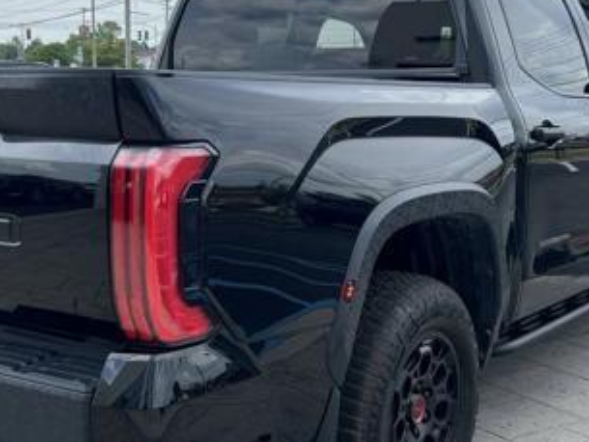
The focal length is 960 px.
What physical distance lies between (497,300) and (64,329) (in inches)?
66.0

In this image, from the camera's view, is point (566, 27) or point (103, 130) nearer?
point (103, 130)

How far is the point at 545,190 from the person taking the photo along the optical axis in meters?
3.84

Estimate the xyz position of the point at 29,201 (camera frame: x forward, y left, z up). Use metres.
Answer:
(2.30, 0.64, 0.05)

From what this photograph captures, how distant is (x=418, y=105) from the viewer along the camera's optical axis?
3.05 meters

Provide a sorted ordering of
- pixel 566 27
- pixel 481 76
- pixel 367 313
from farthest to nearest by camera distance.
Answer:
pixel 566 27 → pixel 481 76 → pixel 367 313

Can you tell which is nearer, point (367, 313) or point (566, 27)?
point (367, 313)

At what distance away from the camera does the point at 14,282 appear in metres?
2.42

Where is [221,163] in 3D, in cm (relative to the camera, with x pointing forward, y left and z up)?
(232, 18, 14)

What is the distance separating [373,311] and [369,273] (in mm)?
184

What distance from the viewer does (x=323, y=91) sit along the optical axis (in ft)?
8.83

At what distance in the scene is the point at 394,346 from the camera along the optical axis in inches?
113

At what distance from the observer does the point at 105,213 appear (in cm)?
219

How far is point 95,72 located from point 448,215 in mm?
1388

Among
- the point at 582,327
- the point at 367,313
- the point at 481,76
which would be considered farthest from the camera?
the point at 582,327

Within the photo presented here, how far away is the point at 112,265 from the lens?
221 cm

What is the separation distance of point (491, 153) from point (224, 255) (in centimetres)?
142

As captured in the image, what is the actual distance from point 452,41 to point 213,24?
1.20m

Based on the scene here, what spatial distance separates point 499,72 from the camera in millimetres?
3662

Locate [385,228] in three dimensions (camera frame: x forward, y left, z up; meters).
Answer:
(2.78, -0.26, -0.02)

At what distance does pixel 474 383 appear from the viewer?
10.9ft

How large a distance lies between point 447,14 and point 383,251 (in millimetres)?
1066
